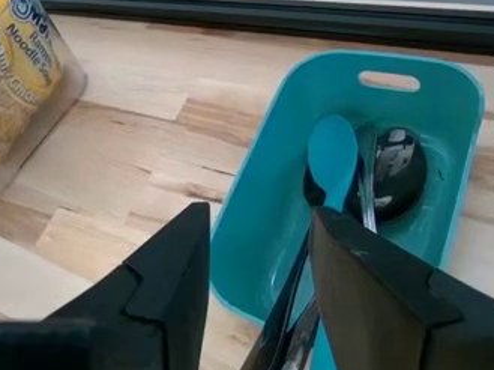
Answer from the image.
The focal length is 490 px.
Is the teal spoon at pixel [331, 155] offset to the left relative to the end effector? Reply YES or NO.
NO
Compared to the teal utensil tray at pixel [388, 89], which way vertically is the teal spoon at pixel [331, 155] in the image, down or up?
down
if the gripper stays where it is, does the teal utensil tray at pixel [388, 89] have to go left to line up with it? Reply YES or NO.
YES
